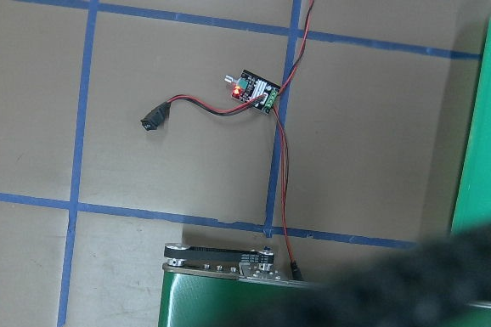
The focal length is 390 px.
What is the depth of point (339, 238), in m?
0.485
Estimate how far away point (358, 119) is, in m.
0.477
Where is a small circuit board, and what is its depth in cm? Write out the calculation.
Position in the image: (251, 85)
Edges: (233, 80), (274, 100)
Size in pixels = √((274 − 233)² + (100 − 80)²) = 46 px
Actual size ≈ 5.4 cm
Distance from the camera = focal length × actual size / size in pixels = 390 × 5.4 / 46 = 45.8 cm
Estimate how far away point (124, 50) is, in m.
0.467
